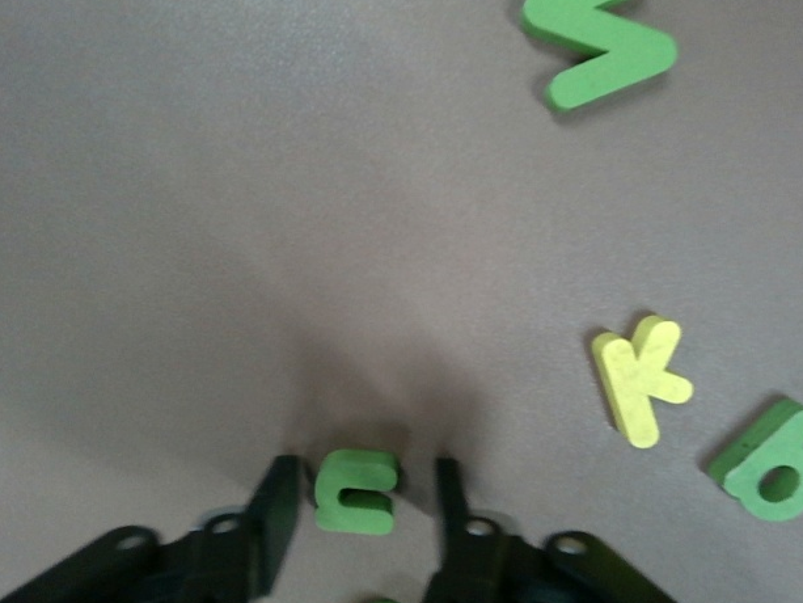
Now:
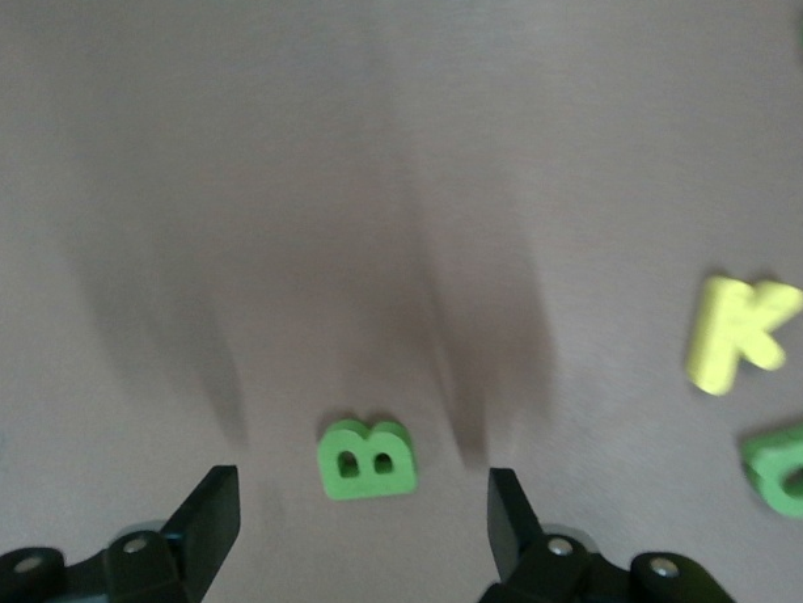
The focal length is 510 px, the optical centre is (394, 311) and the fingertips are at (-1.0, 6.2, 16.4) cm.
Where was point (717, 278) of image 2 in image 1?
[597, 341]
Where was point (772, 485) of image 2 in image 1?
[751, 499]
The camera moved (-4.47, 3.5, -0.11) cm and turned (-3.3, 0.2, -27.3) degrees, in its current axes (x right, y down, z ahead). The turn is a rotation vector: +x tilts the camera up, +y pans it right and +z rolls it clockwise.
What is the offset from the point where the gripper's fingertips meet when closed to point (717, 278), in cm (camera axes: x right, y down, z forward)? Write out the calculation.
In image 1: (597, 341)
Lens distortion: small
With the camera's turn undone = (597, 341) rotated by (3.3, -0.2, 27.3) degrees = (564, 401)
Parallax in x = 564 − 717 = -153 px
Pixels from centre = 564 − 394 = 170 px
Depth = (focal length × move right − pixels from centre × move ahead) / parallax = (510 × (-4.47) − 170 × (-0.11)) / (-153) = (-2279.7 − (-18.7)) / (-153) = -2261 / (-153) = 14.8 cm
Right of the camera = (x − centre x) × depth / focal length = (717 − 394) × 14.8 / 510 = 9.4 cm
Down from the camera = (y − centre y) × depth / focal length = (278 − 311) × 14.8 / 510 = -1.0 cm
Offset = (right, down, depth) − fingertips = (9.4, -1.0, 14.8) − (-1.0, 6.2, 16.4) = (10.4, -7.2, -1.6) cm
Is that point where the fingertips would close? no
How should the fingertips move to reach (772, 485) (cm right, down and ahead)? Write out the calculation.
In image 1: (751, 499)
Lens distortion: small
With the camera's turn undone = (751, 499) rotated by (3.3, -0.2, 27.3) degrees = (623, 604)
Parallax in x = 623 − 772 = -149 px
Pixels from centre = 623 − 394 = 229 px
Depth = (focal length × move right − pixels from centre × move ahead) / parallax = (510 × (-4.47) − 229 × (-0.11)) / (-149) = (-2279.7 − (-25.19)) / (-149) = -2254.51 / (-149) = 15.1 cm
Right of the camera = (x − centre x) × depth / focal length = (772 − 394) × 15.1 / 510 = 11.2 cm
Down from the camera = (y − centre y) × depth / focal length = (485 − 311) × 15.1 / 510 = 5.2 cm
Offset = (right, down, depth) − fingertips = (11.2, 5.2, 15.1) − (-1.0, 6.2, 16.4) = (12.2, -1.0, -1.3) cm
Is that point where the fingertips would close? no
